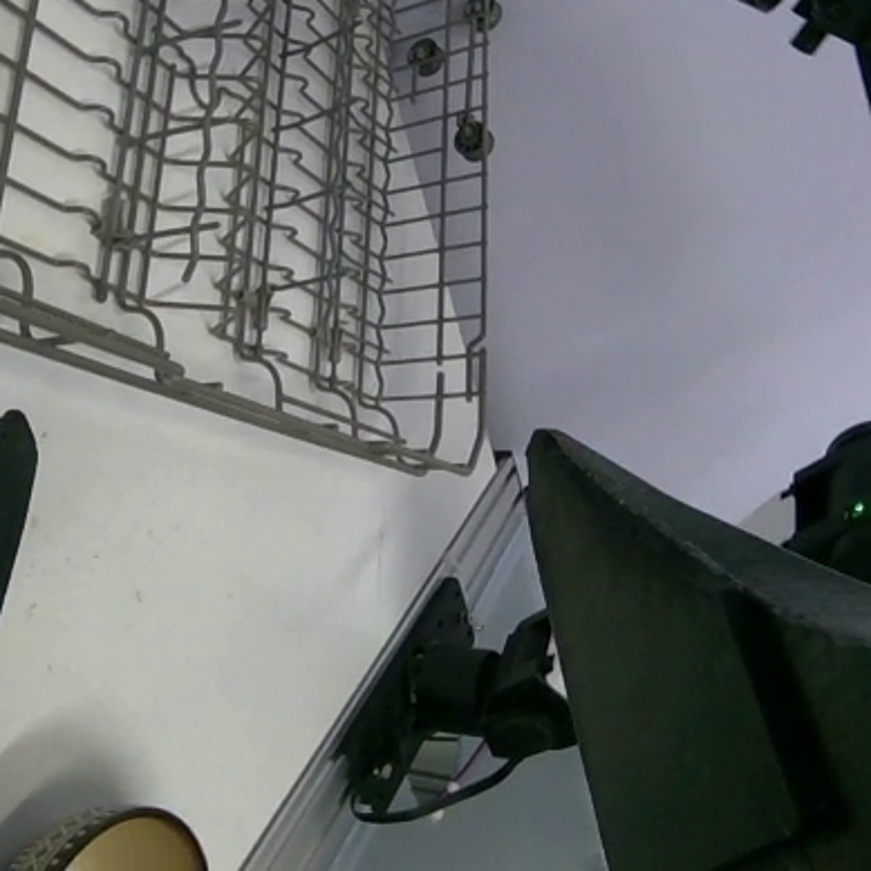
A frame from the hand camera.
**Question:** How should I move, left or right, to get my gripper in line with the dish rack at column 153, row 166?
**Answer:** left

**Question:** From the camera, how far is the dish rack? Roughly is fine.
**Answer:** 50 centimetres

